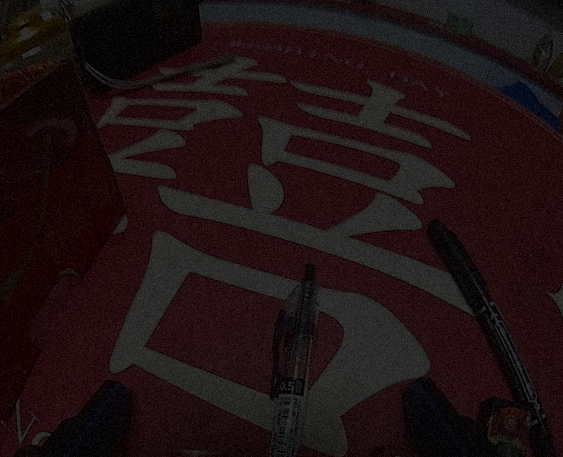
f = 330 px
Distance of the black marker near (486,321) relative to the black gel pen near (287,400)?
Approximately 0.09m.
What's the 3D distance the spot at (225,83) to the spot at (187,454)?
It comes to 0.27m.
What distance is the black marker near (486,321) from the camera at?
Somewhere near 0.12m.
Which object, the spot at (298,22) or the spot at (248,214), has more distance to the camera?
The more distant is the spot at (298,22).
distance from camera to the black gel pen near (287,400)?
About 0.09m.
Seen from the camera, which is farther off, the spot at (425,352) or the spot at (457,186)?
The spot at (457,186) is deeper.
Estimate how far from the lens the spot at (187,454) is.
Roughly 0.08m from the viewpoint.
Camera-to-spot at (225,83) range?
Depth: 0.26m.
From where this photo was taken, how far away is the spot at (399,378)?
It's 0.11m away.
